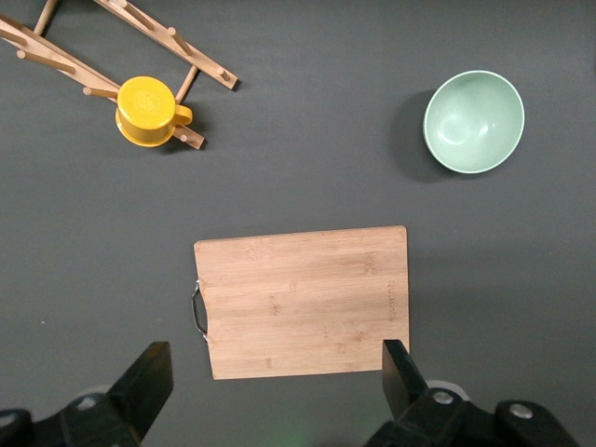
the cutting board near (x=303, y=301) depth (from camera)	57.6 centimeters
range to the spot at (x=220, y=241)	56.2 centimeters
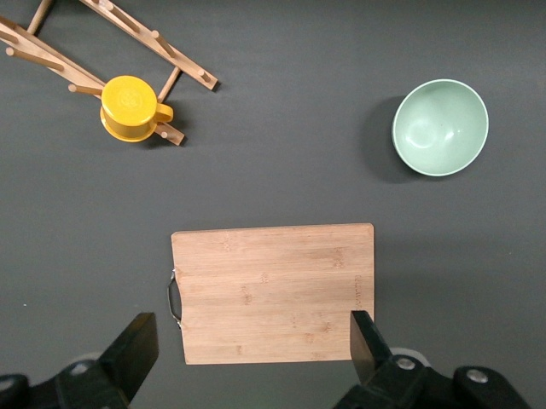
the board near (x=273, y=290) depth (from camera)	55.2 centimeters
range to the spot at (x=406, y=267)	55.5 centimeters
